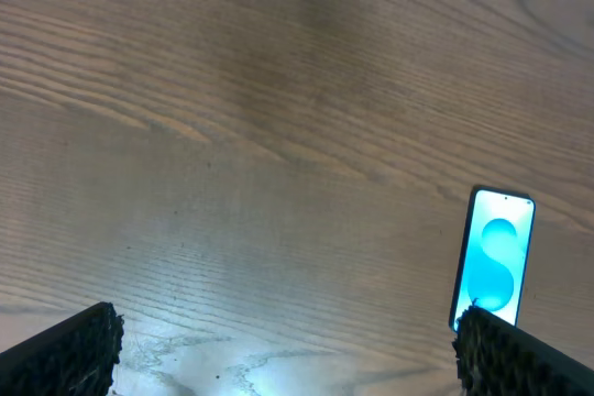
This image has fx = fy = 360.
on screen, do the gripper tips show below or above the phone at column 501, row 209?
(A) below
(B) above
(A) below
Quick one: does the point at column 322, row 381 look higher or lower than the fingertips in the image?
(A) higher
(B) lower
(B) lower
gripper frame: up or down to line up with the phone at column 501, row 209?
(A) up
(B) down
(B) down
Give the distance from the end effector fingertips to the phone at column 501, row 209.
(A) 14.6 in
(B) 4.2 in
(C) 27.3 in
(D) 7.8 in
(A) 14.6 in
